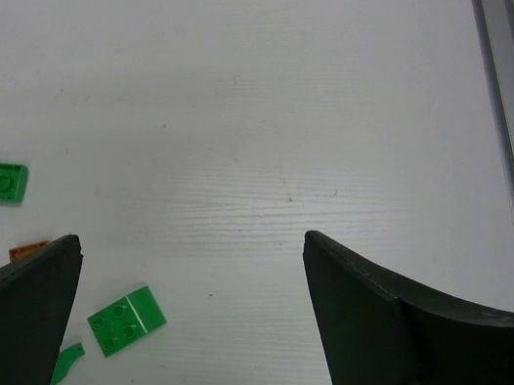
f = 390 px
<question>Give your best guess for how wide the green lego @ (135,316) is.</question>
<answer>3.0 cm</answer>
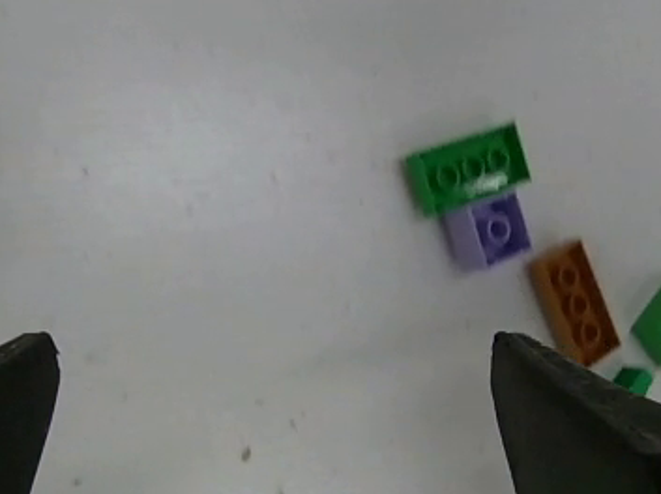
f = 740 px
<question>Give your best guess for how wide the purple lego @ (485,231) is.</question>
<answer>3.7 cm</answer>
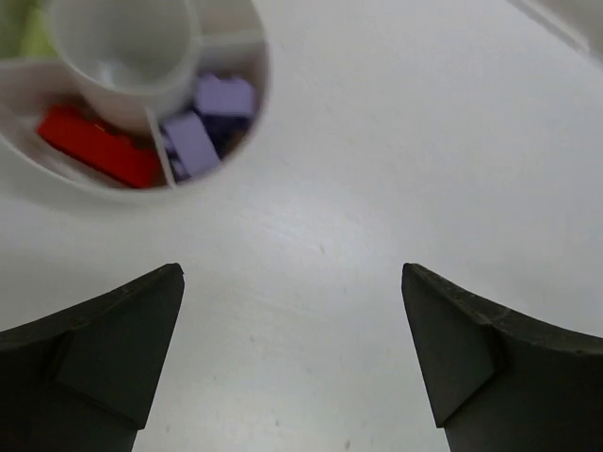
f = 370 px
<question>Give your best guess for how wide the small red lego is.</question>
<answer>2.1 cm</answer>
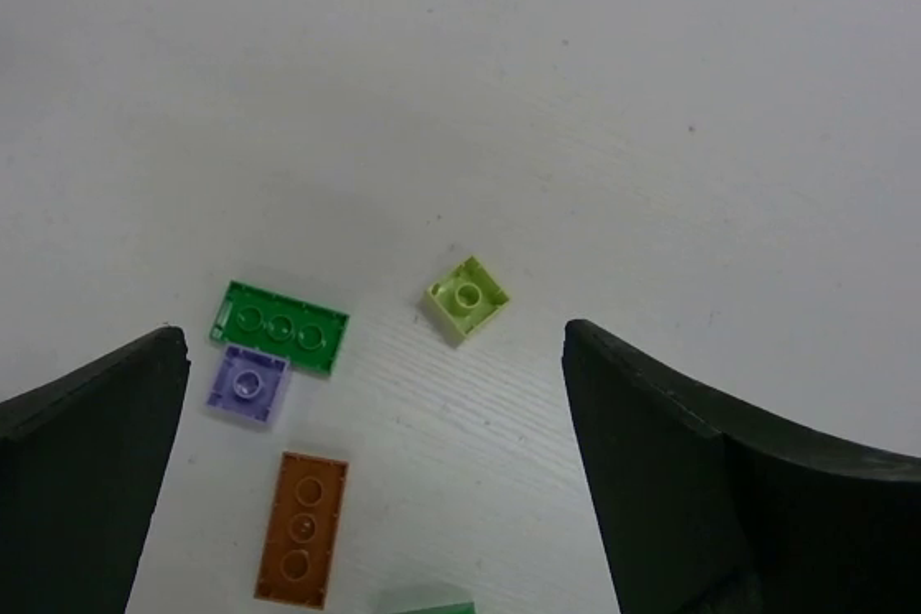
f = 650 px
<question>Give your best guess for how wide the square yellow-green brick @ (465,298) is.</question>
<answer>3.4 cm</answer>
